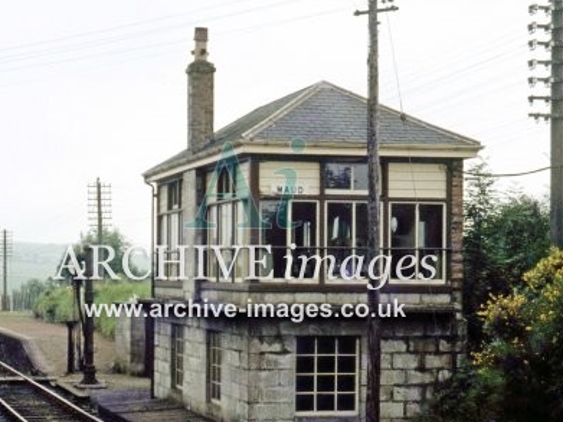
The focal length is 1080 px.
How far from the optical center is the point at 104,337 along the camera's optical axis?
132 ft

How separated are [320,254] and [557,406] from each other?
5.72 metres

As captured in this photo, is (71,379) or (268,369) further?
(71,379)

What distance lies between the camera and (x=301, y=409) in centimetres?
1884

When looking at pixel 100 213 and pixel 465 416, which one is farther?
pixel 100 213

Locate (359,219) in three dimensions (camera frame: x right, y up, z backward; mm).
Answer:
(1381, -155, -19343)

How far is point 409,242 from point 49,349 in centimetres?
2022

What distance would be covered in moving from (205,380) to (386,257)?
14.8 ft

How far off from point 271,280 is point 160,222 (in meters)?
6.95

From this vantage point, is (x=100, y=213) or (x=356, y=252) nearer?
(x=356, y=252)

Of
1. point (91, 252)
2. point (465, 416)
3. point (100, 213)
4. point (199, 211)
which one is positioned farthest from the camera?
point (100, 213)

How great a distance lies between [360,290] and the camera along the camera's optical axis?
19.2 metres

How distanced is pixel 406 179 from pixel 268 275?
3.04 meters

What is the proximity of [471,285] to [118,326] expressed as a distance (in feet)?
40.2

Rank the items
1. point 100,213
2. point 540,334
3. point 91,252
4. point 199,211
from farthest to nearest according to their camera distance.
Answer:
point 100,213 → point 91,252 → point 199,211 → point 540,334

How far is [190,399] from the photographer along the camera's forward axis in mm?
21992

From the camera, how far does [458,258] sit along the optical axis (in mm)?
19673

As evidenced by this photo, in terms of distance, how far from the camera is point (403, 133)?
19.8 meters

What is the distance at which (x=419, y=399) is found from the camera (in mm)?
19215

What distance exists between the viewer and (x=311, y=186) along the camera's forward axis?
19.1m

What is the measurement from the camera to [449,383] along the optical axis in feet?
62.8

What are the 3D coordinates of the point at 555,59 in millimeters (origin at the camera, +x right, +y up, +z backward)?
(6327, 3496, -25418)

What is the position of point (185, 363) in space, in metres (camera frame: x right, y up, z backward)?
(-2.01, -3.18, -22.49)
